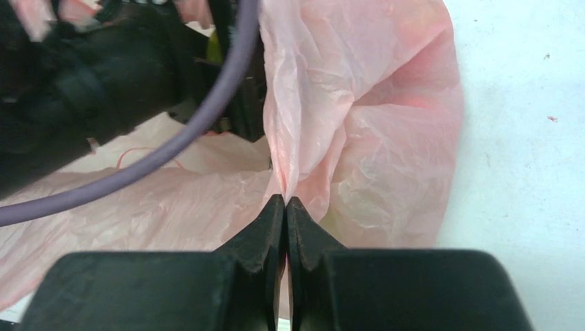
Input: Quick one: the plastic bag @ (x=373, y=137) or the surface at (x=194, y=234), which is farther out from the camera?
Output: The surface at (x=194, y=234)
